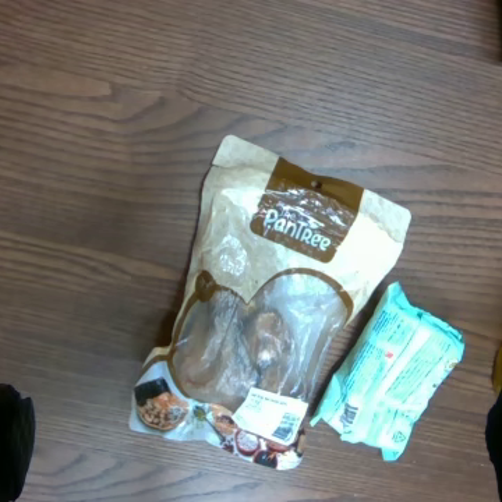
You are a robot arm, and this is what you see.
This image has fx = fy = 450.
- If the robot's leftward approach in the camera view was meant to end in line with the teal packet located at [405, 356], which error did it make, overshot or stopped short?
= overshot
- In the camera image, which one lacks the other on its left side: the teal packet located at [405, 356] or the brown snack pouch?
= the brown snack pouch
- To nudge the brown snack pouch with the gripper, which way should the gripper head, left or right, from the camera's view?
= right
